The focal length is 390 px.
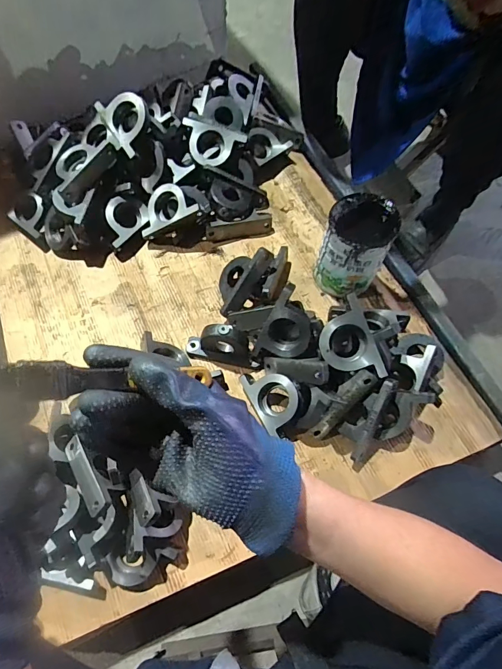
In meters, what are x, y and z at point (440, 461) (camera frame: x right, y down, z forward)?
(0.349, 0.242, 0.741)

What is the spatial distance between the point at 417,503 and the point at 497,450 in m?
0.61

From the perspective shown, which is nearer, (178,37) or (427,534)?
(427,534)

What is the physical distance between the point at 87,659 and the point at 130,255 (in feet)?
2.76

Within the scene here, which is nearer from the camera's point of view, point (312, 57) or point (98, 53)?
point (312, 57)

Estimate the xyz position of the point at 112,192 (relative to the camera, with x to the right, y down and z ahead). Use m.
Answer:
(-0.319, -0.313, 0.913)

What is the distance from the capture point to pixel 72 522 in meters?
0.56

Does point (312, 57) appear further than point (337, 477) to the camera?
Yes

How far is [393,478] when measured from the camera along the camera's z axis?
69.5cm

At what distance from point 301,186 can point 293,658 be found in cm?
95.5

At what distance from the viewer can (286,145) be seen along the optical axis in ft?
3.44

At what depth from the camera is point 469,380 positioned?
83.7 centimetres

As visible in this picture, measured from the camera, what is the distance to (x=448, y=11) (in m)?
0.81

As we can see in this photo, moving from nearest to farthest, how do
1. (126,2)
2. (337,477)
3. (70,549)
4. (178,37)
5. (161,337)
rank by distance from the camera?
1. (70,549)
2. (337,477)
3. (161,337)
4. (126,2)
5. (178,37)

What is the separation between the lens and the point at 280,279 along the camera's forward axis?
887 mm

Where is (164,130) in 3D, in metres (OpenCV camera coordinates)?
(-0.196, -0.433, 0.908)

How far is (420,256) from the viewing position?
106.7cm

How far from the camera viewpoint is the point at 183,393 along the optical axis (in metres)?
0.23

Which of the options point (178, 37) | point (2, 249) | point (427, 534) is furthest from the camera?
point (178, 37)

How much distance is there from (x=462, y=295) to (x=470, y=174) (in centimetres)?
30.1

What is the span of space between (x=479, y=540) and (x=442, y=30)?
86.5 cm

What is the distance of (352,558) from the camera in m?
0.26

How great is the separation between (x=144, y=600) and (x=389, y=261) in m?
0.85
